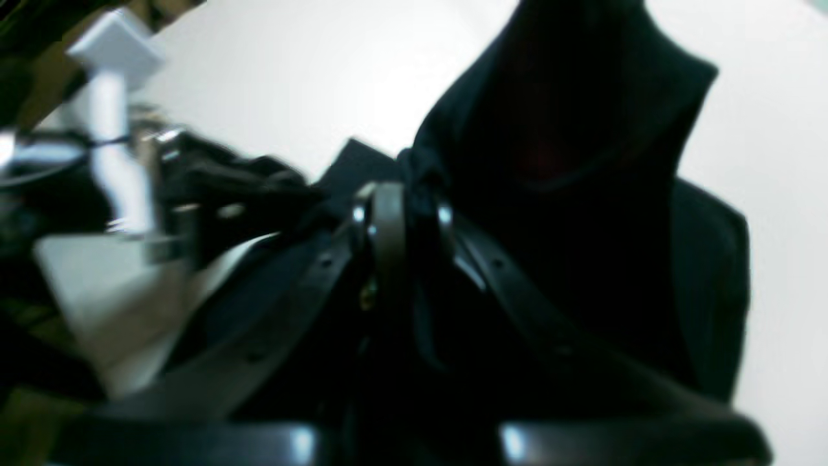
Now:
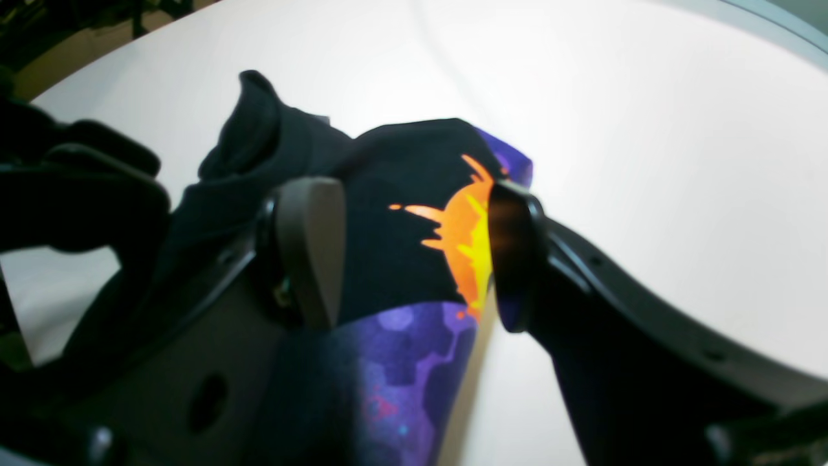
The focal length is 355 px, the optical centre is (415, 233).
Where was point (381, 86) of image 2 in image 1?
[429, 73]
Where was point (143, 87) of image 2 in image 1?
[178, 89]
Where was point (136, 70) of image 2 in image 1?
[168, 69]
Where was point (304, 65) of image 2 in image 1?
[341, 52]
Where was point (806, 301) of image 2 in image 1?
out of view
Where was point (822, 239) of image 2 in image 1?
out of view
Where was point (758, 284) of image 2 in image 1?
out of view
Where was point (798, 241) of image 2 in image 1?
out of view
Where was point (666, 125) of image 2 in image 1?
[774, 109]
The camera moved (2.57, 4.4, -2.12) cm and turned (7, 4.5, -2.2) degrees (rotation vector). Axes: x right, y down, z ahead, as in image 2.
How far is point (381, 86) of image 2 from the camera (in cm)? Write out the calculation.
In image 1: (429, 73)
Lens distortion: small
With the camera's turn undone = (429, 73) rotated by (-7, -4.5, 2.2) degrees = (406, 123)
Disparity in y = 123 - 86 = 37 px
Pixels from centre = 123 - 233 = -110 px
Depth = (focal length * move down - pixels from centre * move ahead) / disparity = (355 * 4.4 - (-110) * (-2.12)) / 37 = (1562 - 233.2) / 37 = 1328.8 / 37 = 35.9 cm
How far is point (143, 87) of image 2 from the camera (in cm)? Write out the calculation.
In image 1: (178, 89)
Lens distortion: small
With the camera's turn undone = (178, 89) rotated by (-7, -4.5, 2.2) degrees = (152, 121)
Disparity in y = 121 - 87 = 34 px
Pixels from centre = 121 - 233 = -112 px
Depth = (focal length * move down - pixels from centre * move ahead) / disparity = (355 * 4.4 - (-112) * (-2.12)) / 34 = (1562 - 237.44) / 34 = 1324.56 / 34 = 39.0 cm
